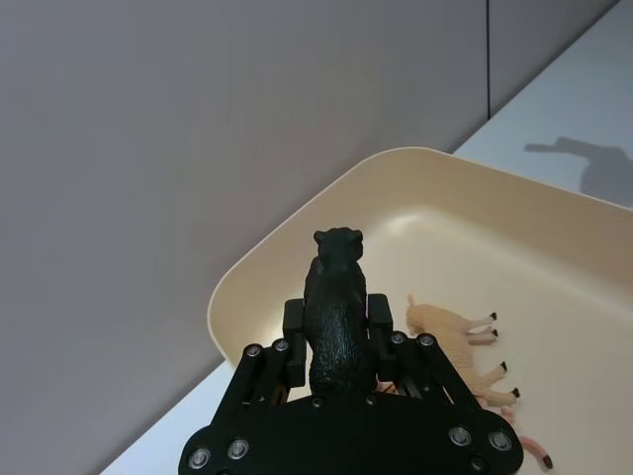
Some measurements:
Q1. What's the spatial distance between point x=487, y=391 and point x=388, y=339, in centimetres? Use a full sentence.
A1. Measured in 3D, the distance from point x=487, y=391 to point x=388, y=339 is 15.3 centimeters.

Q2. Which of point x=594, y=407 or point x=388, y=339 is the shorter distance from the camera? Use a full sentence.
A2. Of the two, point x=594, y=407 and point x=388, y=339, the one nearest the camera is point x=388, y=339.

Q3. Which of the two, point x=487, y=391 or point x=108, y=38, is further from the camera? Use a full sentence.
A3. Between point x=487, y=391 and point x=108, y=38, the one lying at greater depth is point x=487, y=391.

